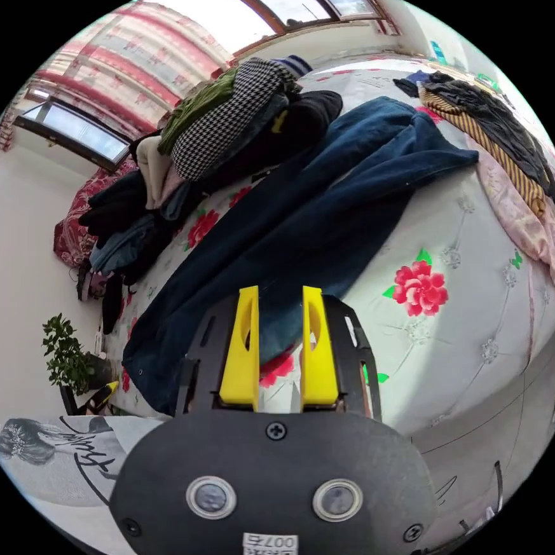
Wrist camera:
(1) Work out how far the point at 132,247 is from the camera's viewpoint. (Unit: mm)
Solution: Estimated at 598 millimetres.
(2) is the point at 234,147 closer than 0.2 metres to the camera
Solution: no
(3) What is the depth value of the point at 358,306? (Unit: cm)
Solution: 24.6 centimetres or so.
